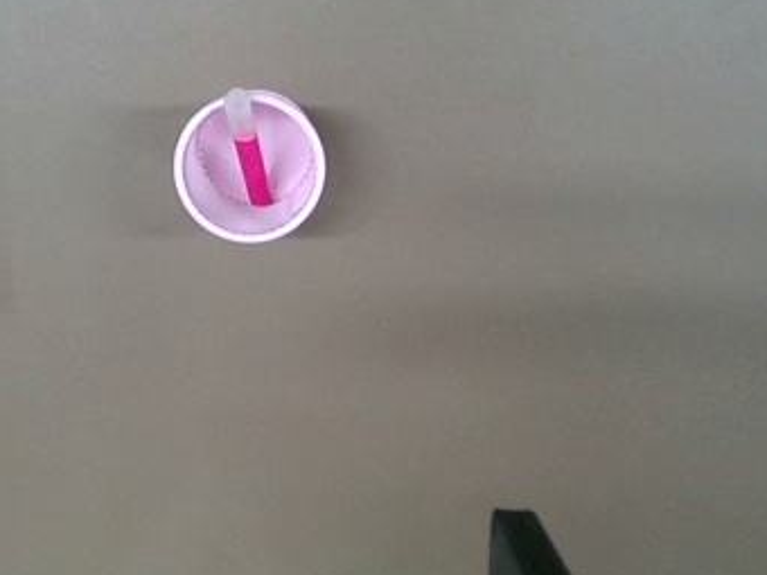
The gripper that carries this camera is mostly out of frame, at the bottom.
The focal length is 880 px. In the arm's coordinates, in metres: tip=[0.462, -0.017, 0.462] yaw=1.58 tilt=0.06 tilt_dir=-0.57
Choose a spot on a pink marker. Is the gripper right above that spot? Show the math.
Pink marker: pixel (253, 156)
Going straight down, the gripper lands at: (296, 229)
Offset right in the picture ≈ -0.023 m
Offset up in the picture ≈ 0.056 m
Picture right, in the arm's axes = (cos(yaw), sin(yaw)) = (cos(1.58), sin(1.58)) = (-0.009, 1.000)
Picture up, in the arm's axes = (-sin(yaw), cos(yaw)) = (-1.000, -0.009)
Move = offset right * picture right + offset up * picture up = -0.023 * (-0.009, 1.000) + 0.056 * (-1.000, -0.009) = (-0.056, -0.024) m
Target = tip + move = (0.462, -0.017) + (-0.056, -0.024) = (0.406, -0.041) m
Distance to move = sqrt((-0.056)^2 + (-0.024)^2) = 0.061 m
Lined up (within 0.02 m)? 0.061 >= 0.02, so no
